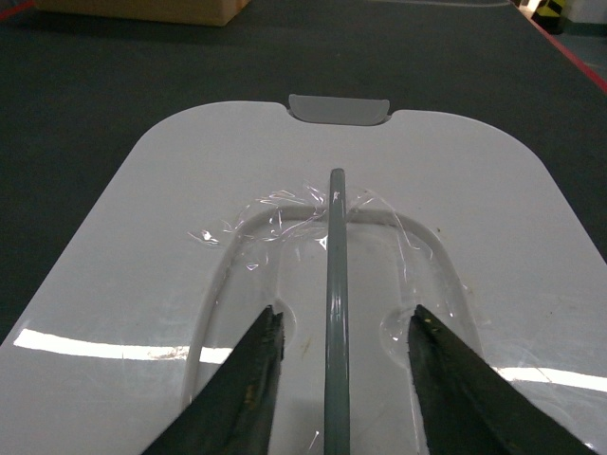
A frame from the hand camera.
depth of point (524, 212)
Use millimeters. 175
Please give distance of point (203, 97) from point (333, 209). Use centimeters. 55.0
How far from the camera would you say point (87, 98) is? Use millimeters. 590
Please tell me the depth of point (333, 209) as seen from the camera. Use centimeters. 14.3
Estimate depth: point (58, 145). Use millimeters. 480
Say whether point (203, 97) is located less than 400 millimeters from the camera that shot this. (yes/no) no
